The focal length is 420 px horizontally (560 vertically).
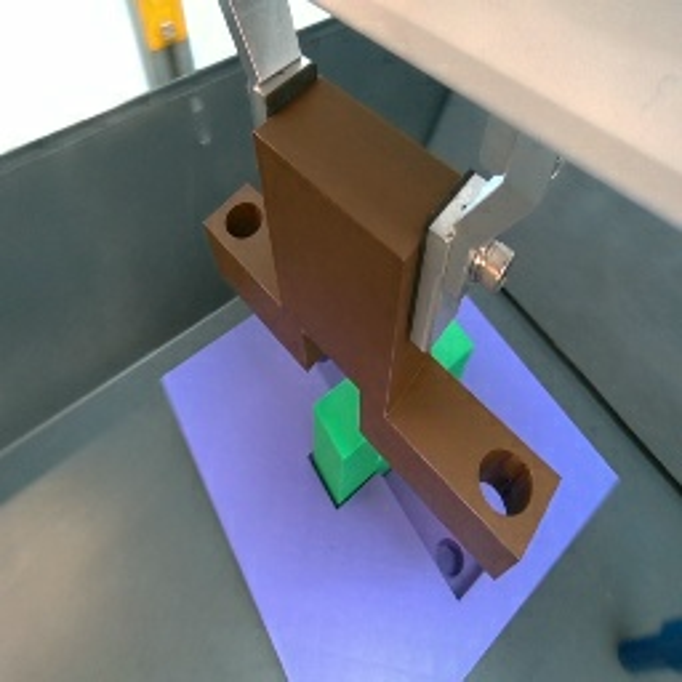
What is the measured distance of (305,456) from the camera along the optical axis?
10.94 inches

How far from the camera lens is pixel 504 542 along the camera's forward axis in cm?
14.3

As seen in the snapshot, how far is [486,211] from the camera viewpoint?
0.097 metres

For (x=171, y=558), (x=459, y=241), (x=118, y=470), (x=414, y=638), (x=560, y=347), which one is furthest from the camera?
(x=560, y=347)

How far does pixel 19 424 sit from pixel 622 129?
398 millimetres

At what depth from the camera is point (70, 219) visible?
0.949ft

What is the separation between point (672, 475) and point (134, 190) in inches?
17.92

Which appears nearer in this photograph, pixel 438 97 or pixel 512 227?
pixel 512 227

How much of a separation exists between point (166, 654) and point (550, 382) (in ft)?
1.136

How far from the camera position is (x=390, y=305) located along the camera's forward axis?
11.8cm

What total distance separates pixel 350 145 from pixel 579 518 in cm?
24.7

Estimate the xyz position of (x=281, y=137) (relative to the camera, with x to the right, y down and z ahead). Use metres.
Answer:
(-0.016, -0.046, 0.126)

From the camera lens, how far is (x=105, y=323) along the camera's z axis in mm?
332

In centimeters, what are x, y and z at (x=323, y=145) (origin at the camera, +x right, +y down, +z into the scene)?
(-0.3, -4.4, 12.3)

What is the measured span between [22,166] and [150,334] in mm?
133

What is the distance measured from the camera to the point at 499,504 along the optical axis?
0.882 ft

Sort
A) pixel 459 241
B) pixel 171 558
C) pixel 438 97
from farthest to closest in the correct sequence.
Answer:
pixel 438 97
pixel 171 558
pixel 459 241

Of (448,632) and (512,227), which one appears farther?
(512,227)

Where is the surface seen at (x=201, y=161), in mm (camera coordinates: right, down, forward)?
(-106, -108, 331)

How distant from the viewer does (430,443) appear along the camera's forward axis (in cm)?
15.9

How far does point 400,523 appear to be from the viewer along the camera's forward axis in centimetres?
26.2

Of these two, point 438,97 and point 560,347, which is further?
point 438,97

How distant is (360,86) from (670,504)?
37.3cm
